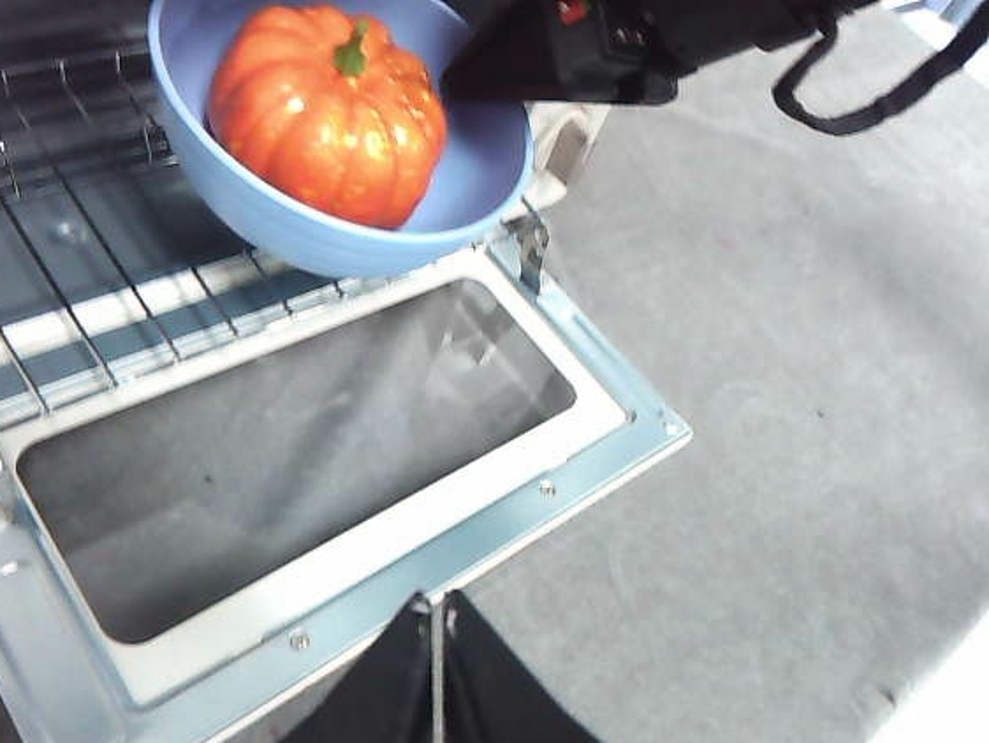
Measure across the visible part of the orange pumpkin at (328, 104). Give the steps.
Actual size: about 8.2 cm
Opposite edges: (227, 53), (438, 159)
Size in the image = sqrt((438 - 227)^2 + (159 - 53)^2) = 236 px
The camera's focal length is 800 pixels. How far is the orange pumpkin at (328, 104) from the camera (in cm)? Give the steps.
Depth = focal length * actual size / size in the image = 800 * 8.2 / 236 = 27.8 cm
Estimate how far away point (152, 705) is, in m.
0.26
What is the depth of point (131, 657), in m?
0.26
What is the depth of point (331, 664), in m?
0.28
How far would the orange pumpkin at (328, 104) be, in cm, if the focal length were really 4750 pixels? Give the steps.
Depth = focal length * actual size / size in the image = 4750 * 8.2 / 236 = 165.0 cm
